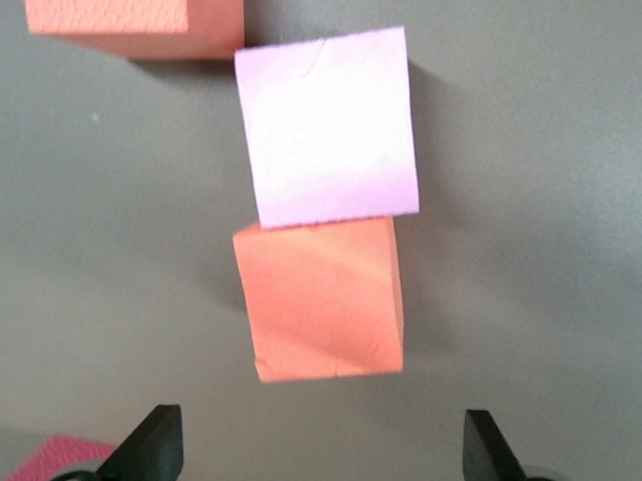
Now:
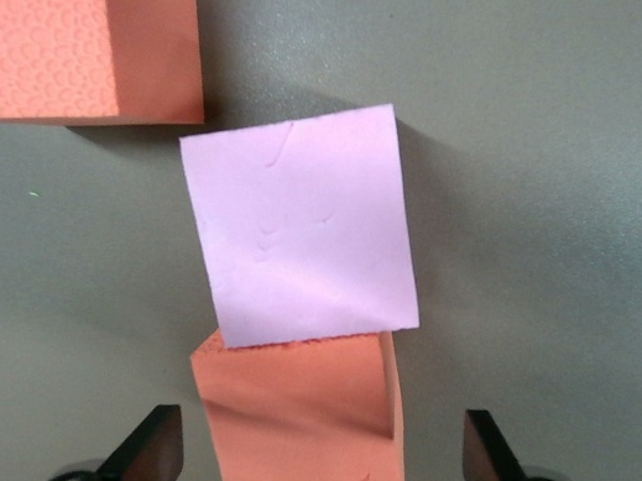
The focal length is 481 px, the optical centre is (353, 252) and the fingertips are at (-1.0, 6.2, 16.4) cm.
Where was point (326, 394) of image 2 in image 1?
[342, 268]
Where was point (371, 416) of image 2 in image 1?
[377, 288]
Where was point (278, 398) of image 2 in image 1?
[303, 271]
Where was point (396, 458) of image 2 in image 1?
[396, 328]
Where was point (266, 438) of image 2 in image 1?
[291, 306]
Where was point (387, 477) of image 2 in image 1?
[388, 343]
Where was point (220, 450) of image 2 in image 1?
[253, 316]
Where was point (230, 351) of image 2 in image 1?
[266, 231]
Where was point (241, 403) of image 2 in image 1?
[273, 275]
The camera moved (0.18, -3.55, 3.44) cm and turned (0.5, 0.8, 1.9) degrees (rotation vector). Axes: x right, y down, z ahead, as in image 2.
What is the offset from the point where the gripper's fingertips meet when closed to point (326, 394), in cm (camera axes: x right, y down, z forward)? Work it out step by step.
In image 1: (342, 268)
Lens distortion: small
With the camera's turn undone = (342, 268) rotated by (-0.5, -0.8, -1.9) degrees = (336, 273)
Shift in y = 273 − 394 = -121 px
Pixels from centre = 273 − 252 = 21 px
Depth = (focal length × move down − pixels from centre × move ahead) / shift = (481 × (-3.55) − 21 × 3.44) / (-121) = (-1707.55 − 72.24) / (-121) = -1779.79 / (-121) = 14.7 cm
Right of the camera = (x − centre x) × depth / focal length = (326 − 353) × 14.7 / 481 = -0.8 cm
Down from the camera = (y − centre y) × depth / focal length = (394 − 252) × 14.7 / 481 = 4.3 cm
From the fingertips = (right, down, depth) − fingertips = (-0.8, 4.3, 14.7) − (-1.0, 6.2, 16.4) = (0.2, -1.9, -1.7) cm
Would the fingertips close on that exact spot? no
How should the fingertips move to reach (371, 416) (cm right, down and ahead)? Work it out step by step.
In image 1: (377, 288)
Lens distortion: small
With the camera's turn undone = (377, 288) rotated by (-0.5, -0.8, -1.9) degrees = (372, 291)
Shift in y = 291 − 416 = -125 px
Pixels from centre = 291 − 252 = 39 px
Depth = (focal length × move down − pixels from centre × move ahead) / shift = (481 × (-3.55) − 39 × 3.44) / (-125) = (-1707.55 − 134.16) / (-125) = -1841.71 / (-125) = 14.7 cm
Right of the camera = (x − centre x) × depth / focal length = (371 − 353) × 14.7 / 481 = 0.6 cm
Down from the camera = (y − centre y) × depth / focal length = (416 − 252) × 14.7 / 481 = 5.0 cm
From the fingertips = (right, down, depth) − fingertips = (0.6, 5.0, 14.7) − (-1.0, 6.2, 16.4) = (1.6, -1.2, -1.7) cm
Would the fingertips close on that exact spot? maybe
